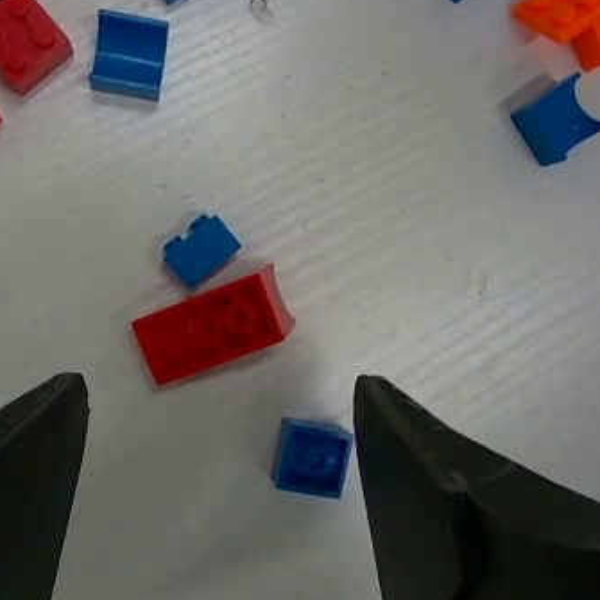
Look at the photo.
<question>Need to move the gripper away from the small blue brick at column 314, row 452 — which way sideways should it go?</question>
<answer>left</answer>
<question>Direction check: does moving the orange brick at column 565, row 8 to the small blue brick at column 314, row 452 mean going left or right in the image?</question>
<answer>left</answer>
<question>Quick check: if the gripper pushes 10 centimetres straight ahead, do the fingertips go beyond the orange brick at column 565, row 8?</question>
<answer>Yes</answer>
